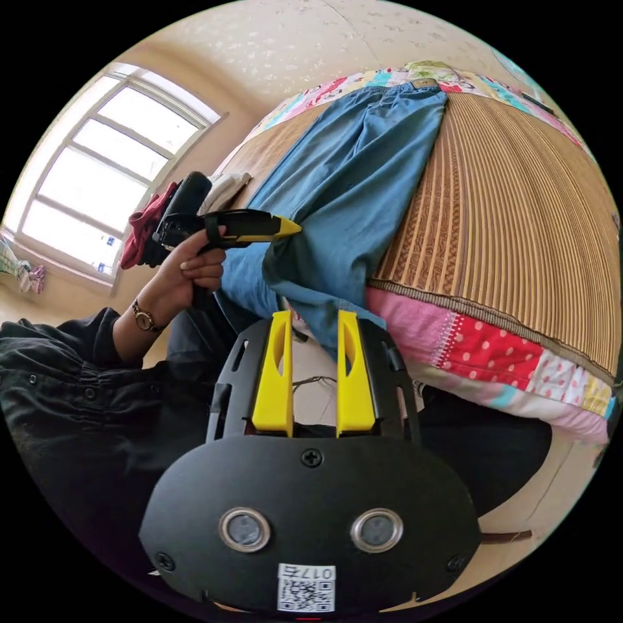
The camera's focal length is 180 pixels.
**Which is nearest the camera out of point (351, 398) and point (320, 194)?**
point (351, 398)

**Estimate how far from the lens point (245, 295) is. Use cm. Number only.**
36.0

**Distance to point (351, 189) exceeds distance to point (382, 285) by how much, in cm? Number only.**
3.3

